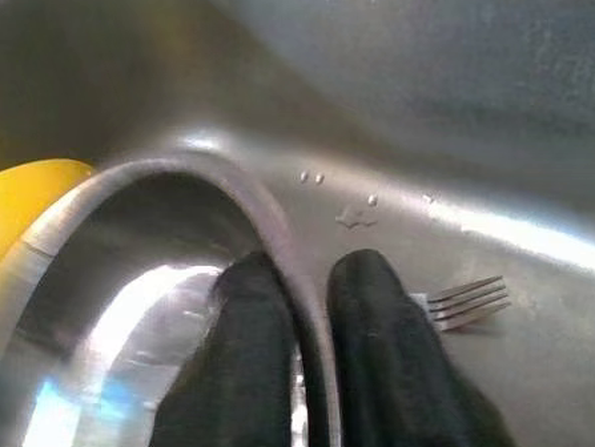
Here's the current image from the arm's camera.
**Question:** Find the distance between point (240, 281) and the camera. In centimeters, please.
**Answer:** 8.5

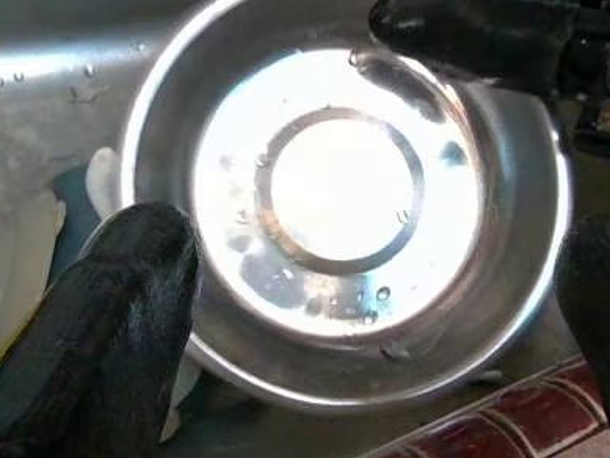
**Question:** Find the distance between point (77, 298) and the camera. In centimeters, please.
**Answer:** 7.3

